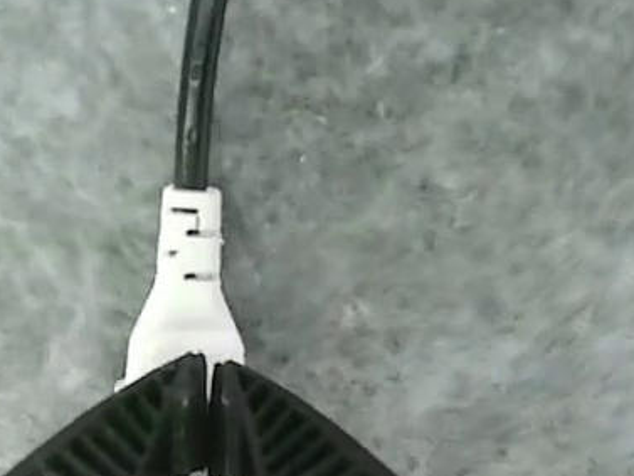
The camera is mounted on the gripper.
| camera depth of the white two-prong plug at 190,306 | 12.6 cm. |
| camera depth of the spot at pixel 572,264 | 13.4 cm. |
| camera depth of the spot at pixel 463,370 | 13.7 cm. |
